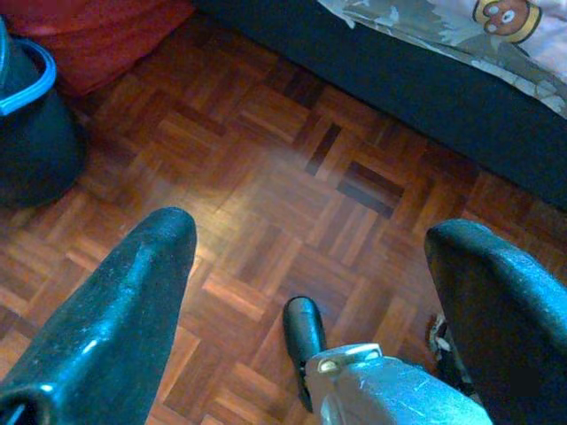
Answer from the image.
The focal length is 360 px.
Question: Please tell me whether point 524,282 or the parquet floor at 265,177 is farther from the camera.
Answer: parquet floor at 265,177

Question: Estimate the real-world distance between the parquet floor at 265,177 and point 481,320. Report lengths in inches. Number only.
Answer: 25.8

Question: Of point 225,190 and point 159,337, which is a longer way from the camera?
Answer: point 225,190

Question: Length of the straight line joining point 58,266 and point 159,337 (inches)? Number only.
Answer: 27.5

